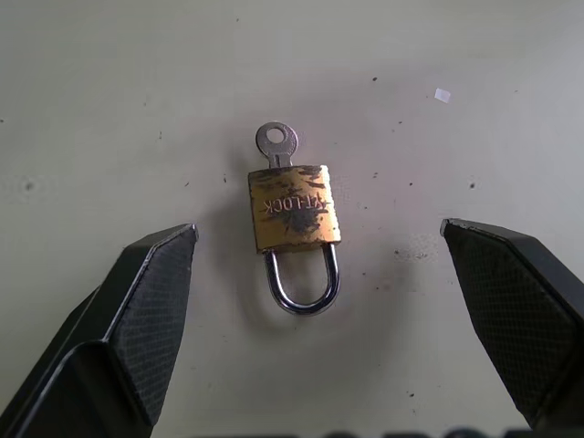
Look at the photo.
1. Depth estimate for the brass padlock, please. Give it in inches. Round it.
Approx. 4 inches.
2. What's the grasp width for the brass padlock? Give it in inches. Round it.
Approx. 1 inch.
